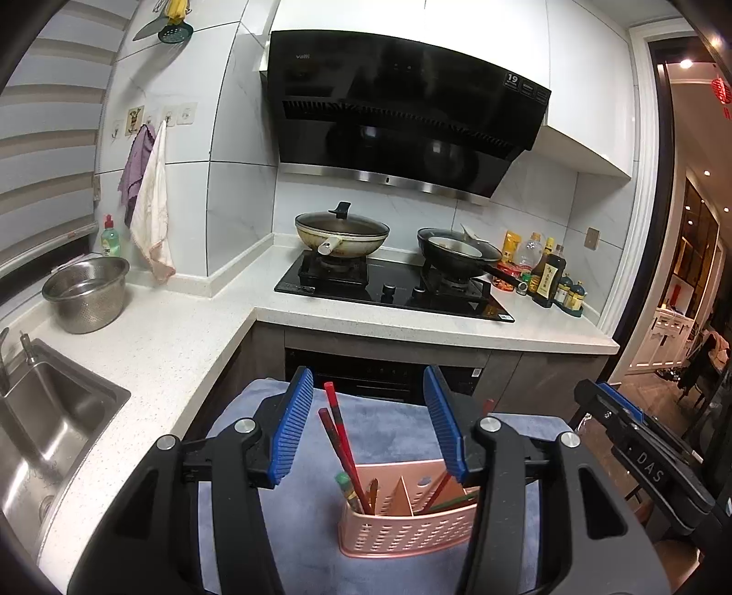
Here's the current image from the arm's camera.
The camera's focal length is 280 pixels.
more remote of the spot at pixel x=218, y=452 and the spot at pixel x=152, y=253 - the spot at pixel x=152, y=253
depth at the spot at pixel x=577, y=256 - 1093mm
shallower of the spot at pixel x=508, y=157 and the spot at pixel x=204, y=349 - the spot at pixel x=204, y=349
measured distance the spot at pixel x=218, y=452 to the spot at pixel x=204, y=349 - 509mm
the spot at pixel x=408, y=411 compared to the spot at pixel x=216, y=220, nearer - the spot at pixel x=408, y=411
